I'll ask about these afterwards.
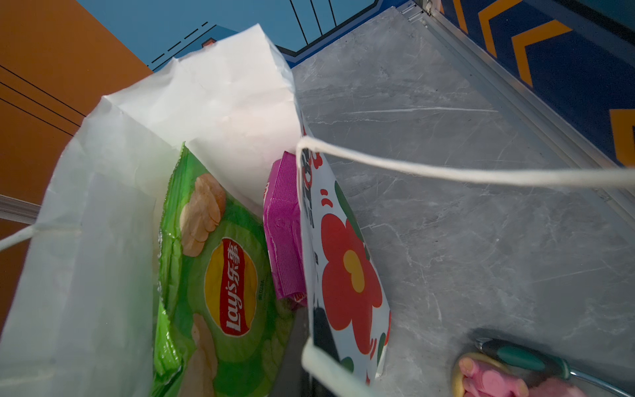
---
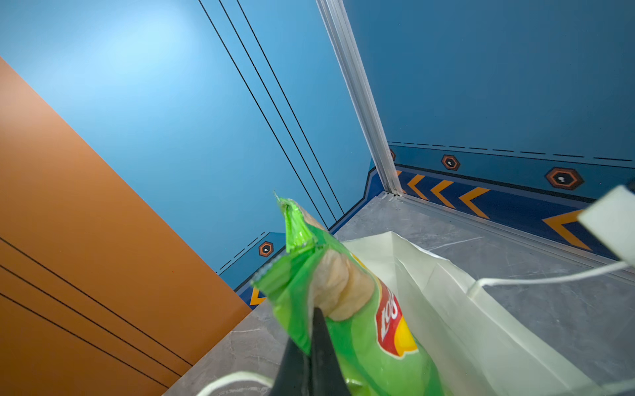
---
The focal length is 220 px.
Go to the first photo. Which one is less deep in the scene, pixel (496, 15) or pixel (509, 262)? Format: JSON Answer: {"result": "pixel (509, 262)"}
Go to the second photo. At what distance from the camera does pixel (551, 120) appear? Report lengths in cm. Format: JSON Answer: {"result_cm": 35.3}
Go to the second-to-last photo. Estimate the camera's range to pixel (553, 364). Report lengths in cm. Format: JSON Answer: {"result_cm": 19.3}
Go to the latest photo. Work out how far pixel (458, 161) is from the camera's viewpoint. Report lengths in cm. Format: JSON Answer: {"result_cm": 53.1}
